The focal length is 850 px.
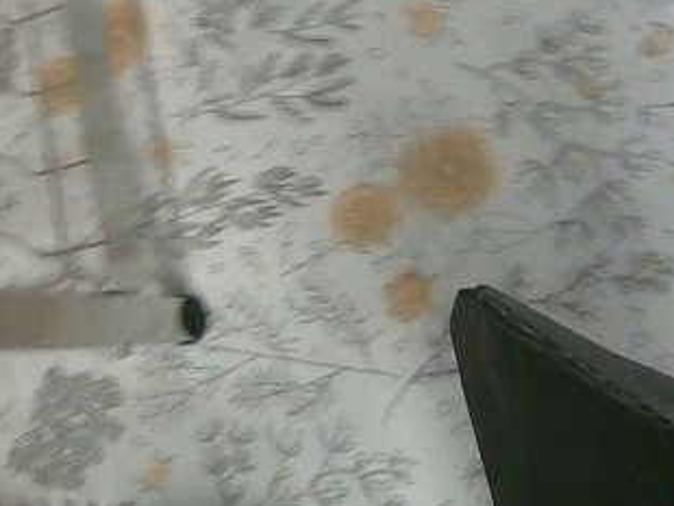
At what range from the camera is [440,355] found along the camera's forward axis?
36.8 centimetres

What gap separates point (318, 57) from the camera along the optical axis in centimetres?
39.0

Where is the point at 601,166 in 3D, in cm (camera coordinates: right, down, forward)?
(10.4, -3.6, 35.6)

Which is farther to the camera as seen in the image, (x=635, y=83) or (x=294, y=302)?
(x=294, y=302)

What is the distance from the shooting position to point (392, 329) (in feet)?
1.228

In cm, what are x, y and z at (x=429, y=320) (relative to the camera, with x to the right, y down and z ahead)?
(3.8, 2.8, 37.0)

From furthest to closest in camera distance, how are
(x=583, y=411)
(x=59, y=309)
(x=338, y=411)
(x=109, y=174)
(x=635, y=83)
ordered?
(x=109, y=174)
(x=338, y=411)
(x=635, y=83)
(x=59, y=309)
(x=583, y=411)

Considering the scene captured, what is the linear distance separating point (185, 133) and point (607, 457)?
1.098ft

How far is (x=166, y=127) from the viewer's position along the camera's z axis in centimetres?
40.9

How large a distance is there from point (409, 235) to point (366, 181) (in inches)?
1.21

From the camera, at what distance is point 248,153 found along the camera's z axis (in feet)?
1.300

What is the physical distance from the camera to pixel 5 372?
42.6 cm

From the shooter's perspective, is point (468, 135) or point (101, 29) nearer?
point (468, 135)

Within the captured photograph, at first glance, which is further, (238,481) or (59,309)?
(238,481)

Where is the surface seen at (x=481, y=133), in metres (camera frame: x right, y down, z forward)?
(0.060, -0.051, 0.369)

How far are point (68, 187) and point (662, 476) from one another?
37.9 cm

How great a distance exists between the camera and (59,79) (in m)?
0.427

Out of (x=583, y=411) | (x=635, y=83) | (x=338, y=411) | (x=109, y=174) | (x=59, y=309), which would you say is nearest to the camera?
(x=583, y=411)

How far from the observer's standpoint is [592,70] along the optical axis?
1.176ft

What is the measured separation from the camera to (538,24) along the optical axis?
0.365m

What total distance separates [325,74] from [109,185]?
0.121 metres

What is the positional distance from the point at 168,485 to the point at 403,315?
0.446 feet

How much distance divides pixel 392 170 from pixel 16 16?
0.226 meters
